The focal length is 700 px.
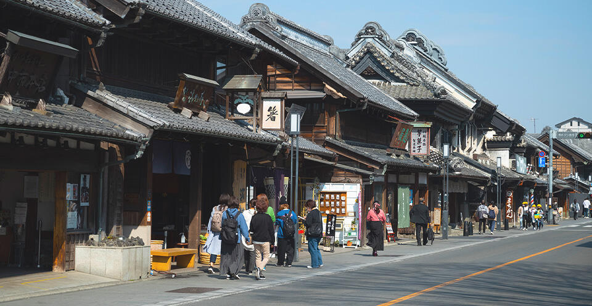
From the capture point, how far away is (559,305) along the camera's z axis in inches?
477

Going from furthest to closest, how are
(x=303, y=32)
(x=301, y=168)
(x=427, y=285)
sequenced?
(x=303, y=32) → (x=301, y=168) → (x=427, y=285)

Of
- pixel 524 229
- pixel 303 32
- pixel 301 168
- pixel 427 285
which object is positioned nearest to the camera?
pixel 427 285

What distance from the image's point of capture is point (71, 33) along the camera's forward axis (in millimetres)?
16609

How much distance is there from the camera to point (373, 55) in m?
40.0

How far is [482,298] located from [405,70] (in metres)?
28.3

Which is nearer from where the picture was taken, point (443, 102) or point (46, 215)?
point (46, 215)

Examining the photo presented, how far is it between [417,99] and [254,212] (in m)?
21.1

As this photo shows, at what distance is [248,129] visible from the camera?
21500 mm

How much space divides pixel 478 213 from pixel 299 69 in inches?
657

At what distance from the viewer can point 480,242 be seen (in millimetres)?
31703

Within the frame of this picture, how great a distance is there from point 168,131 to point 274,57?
29.5 ft

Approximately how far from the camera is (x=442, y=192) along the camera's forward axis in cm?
4191

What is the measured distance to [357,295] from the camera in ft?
43.6

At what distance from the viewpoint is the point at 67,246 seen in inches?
623

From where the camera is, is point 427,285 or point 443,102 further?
point 443,102

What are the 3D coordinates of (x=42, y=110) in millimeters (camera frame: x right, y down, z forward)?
(-5293, -883, 14695)

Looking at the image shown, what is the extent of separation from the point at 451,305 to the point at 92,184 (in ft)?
29.6

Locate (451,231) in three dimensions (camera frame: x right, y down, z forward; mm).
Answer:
(9235, 4627, 41688)

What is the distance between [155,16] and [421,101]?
75.9ft

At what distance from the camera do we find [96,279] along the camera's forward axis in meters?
15.1

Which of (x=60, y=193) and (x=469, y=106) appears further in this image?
(x=469, y=106)

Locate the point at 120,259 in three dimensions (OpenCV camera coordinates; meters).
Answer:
(-3.80, 2.30, 15.22)
